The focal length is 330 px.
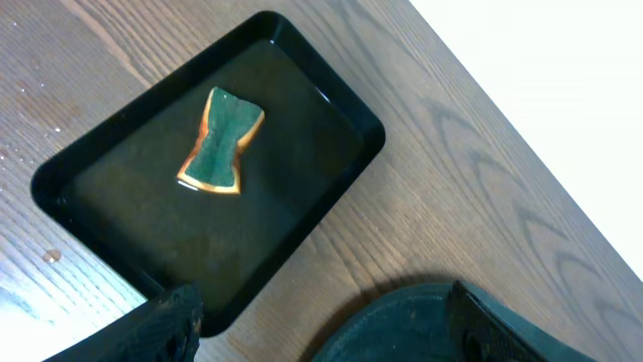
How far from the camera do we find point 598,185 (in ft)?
1.536

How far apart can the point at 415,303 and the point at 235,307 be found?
0.652 feet

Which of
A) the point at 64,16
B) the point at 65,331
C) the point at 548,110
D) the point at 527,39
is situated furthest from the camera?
the point at 548,110

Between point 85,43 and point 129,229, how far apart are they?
6.96 inches

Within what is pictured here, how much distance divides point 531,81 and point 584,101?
0.063 meters

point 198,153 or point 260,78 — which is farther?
point 260,78

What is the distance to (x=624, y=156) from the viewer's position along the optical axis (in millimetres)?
415

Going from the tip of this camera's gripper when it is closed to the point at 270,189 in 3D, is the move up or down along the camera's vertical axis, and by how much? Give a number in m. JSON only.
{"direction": "up", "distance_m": 0.026}

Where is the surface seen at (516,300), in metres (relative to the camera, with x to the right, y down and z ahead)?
(0.258, 0.159, 0.433)

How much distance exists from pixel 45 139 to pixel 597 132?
0.605 meters

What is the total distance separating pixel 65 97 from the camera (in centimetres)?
28.4

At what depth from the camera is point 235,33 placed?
1.026ft

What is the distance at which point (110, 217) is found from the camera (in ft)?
0.910

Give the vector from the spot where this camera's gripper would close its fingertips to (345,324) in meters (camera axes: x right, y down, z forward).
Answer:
(0.022, 0.113, 0.240)

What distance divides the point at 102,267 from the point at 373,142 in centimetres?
28.7

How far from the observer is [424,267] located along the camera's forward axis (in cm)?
38.9

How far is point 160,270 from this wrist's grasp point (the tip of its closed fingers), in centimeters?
24.2

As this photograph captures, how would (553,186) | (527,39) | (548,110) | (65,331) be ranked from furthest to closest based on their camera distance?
(553,186) > (548,110) > (527,39) > (65,331)

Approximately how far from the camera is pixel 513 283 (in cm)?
43.7

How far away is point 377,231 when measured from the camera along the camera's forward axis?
374 millimetres

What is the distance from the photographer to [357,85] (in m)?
0.400

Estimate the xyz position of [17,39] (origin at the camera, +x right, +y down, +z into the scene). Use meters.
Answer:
(-0.264, -0.122, 0.278)

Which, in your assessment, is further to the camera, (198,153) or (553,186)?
(553,186)

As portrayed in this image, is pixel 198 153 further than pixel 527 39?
No

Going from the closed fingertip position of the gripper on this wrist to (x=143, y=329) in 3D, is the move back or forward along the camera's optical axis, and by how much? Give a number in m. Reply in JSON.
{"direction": "back", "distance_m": 0.027}

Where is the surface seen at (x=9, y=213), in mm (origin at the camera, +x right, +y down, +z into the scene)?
(-249, 25, 256)

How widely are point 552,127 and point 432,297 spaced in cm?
29.2
